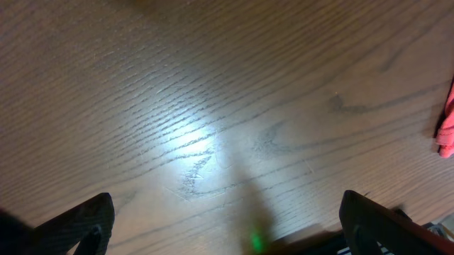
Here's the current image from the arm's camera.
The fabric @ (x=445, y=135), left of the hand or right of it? Right
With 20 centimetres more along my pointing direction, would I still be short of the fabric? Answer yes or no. No
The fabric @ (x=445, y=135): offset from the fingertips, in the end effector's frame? Right by 23.2 centimetres, down by 3.8 centimetres and forward by 14.5 centimetres
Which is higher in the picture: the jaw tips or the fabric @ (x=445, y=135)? The fabric @ (x=445, y=135)
